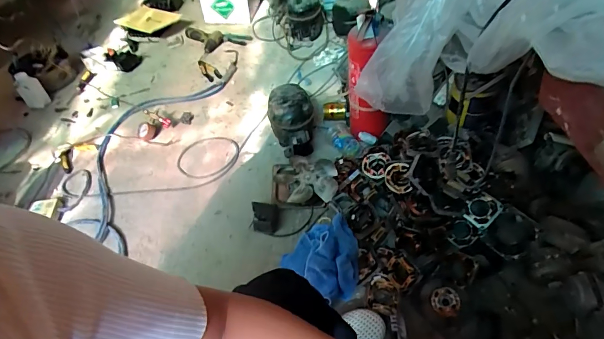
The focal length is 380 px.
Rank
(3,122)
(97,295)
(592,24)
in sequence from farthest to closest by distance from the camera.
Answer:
(3,122)
(592,24)
(97,295)

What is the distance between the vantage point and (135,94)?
63.26 inches

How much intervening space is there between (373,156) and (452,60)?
1.338ft

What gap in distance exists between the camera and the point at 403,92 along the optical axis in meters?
0.68

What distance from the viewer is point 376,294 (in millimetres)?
909

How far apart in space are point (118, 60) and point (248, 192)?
962mm

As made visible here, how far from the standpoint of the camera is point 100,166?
4.171 ft

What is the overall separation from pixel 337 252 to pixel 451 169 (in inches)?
13.96

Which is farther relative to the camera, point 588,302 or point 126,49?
point 126,49

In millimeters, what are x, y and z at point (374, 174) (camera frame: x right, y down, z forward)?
(193, 14, 1001)

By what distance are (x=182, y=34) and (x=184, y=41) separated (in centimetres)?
3.6

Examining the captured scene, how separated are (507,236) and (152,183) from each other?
1031 mm

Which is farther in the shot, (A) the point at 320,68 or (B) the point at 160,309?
(A) the point at 320,68

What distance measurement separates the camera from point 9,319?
18.9 centimetres

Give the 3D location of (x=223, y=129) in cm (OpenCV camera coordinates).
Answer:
(-28.4, -14.5, 135.9)

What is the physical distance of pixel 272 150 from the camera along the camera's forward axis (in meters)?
1.26

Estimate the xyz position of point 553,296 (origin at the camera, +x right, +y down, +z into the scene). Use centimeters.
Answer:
(56.2, 28.4, 84.2)

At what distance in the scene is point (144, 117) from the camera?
4.562ft

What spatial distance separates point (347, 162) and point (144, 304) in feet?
3.07

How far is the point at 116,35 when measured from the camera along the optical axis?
1.80 m

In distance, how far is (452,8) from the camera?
578mm

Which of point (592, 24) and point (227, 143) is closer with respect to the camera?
point (592, 24)

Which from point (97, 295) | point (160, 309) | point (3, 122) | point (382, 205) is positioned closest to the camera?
point (97, 295)
